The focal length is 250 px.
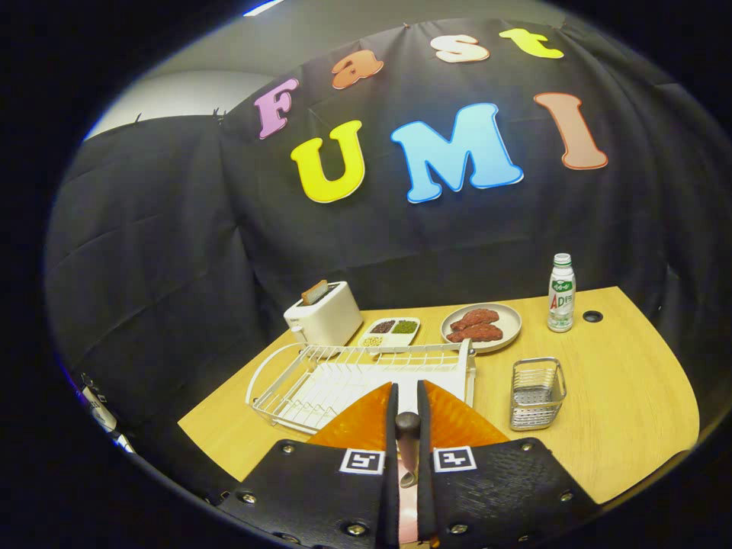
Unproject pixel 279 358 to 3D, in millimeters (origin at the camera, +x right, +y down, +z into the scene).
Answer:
(-287, 300, 726)

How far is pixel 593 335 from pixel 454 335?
32.6cm

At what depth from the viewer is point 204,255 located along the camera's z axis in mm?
907

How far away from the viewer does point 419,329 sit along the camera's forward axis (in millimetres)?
655

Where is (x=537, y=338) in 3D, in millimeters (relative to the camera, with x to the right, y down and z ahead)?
(364, 157, 427)

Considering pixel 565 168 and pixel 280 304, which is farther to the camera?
pixel 280 304

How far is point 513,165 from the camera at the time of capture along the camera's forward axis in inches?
20.31

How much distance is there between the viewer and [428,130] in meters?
0.604

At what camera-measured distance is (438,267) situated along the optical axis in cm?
73.6

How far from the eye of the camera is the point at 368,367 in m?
0.532

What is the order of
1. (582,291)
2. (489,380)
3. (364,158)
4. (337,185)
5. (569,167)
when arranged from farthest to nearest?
1. (337,185)
2. (364,158)
3. (582,291)
4. (569,167)
5. (489,380)

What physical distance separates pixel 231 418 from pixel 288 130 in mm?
1109

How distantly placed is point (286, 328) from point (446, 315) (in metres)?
0.779

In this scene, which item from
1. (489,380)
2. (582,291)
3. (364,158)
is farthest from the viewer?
(364,158)

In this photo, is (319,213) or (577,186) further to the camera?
(319,213)

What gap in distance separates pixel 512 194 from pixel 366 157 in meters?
0.468

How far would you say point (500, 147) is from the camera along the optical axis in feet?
1.691

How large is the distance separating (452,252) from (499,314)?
0.251 metres

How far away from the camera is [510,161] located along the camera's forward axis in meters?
0.516

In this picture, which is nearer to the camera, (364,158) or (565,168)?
(565,168)

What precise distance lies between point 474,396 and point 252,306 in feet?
3.395

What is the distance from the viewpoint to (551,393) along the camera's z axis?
254 mm

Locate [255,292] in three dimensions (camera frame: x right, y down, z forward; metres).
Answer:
(-0.532, 0.090, 1.107)
